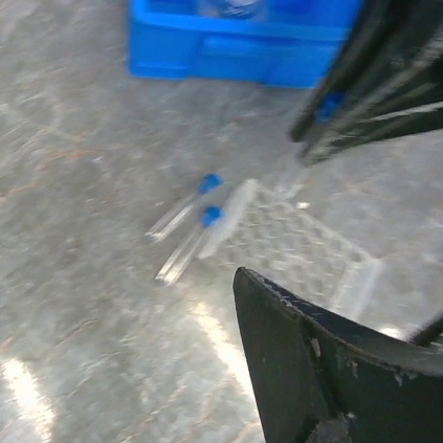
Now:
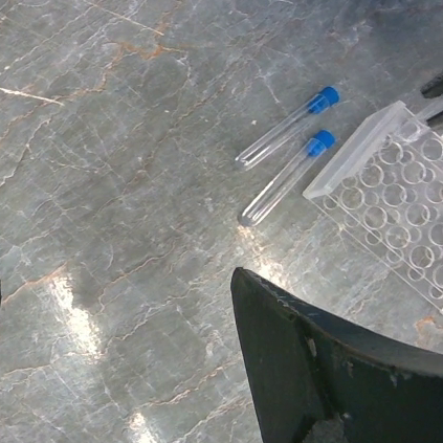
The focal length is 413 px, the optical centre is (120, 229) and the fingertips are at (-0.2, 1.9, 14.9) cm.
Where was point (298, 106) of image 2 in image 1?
[191, 189]
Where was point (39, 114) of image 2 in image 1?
out of view
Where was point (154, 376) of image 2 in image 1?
[99, 427]
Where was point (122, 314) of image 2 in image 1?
[66, 374]
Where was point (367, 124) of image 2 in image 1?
[233, 197]
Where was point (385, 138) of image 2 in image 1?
[247, 207]
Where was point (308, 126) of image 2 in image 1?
[201, 204]
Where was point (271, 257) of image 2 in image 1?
[185, 310]
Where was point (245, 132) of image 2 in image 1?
[153, 211]
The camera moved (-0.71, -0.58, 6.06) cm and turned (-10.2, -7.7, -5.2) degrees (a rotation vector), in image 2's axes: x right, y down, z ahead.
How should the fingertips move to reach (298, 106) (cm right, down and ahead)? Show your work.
Same point in image 1: (191, 189)
Lens distortion: small, but the parallax is too slight for a reliable depth
Depth ≈ 29.3 cm
Right of the camera ≈ 12.8 cm
Down from the camera ≈ -8.9 cm
Offset = (right, down, depth) − fingertips = (12.8, -8.9, 29.3) − (-0.2, 1.9, 14.9) = (13.0, -10.8, 14.4) cm
Between the fingers? no
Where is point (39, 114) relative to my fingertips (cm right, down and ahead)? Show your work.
Same point in image 1: out of view, so can't triangulate
Depth ≈ 29.9 cm
Right of the camera = (x − centre x) × depth / focal length = (39 − 120) × 29.9 / 413 = -5.9 cm
Down from the camera = (y − centre y) × depth / focal length = (114 − 229) × 29.9 / 413 = -8.3 cm
Offset = (right, down, depth) − fingertips = (-5.9, -8.3, 29.9) − (-0.2, 1.9, 14.9) = (-5.7, -10.2, 15.0) cm
Between the fingers? no
